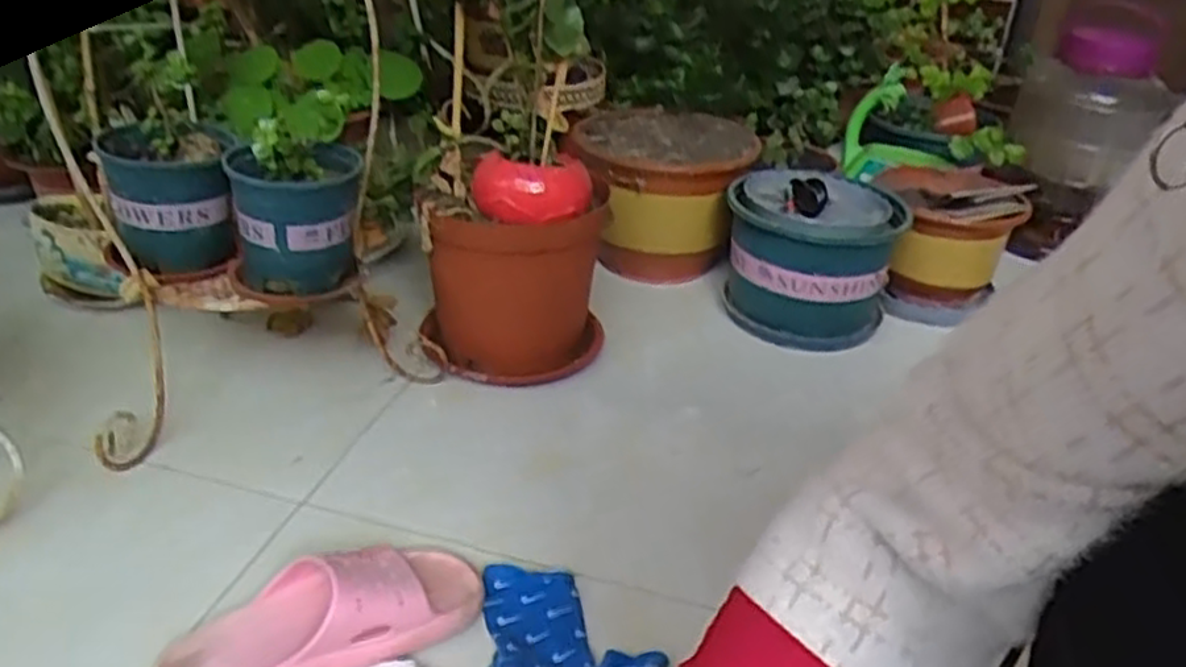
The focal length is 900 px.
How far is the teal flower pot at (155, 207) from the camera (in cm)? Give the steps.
Edge pixels: (186, 124), (186, 273)
Physical span ≈ 15.3 cm
Apparent span = 273 - 124 = 149 px
Depth = focal length · physical span / apparent span = 900 · 15.3 / 149 = 92.4 cm
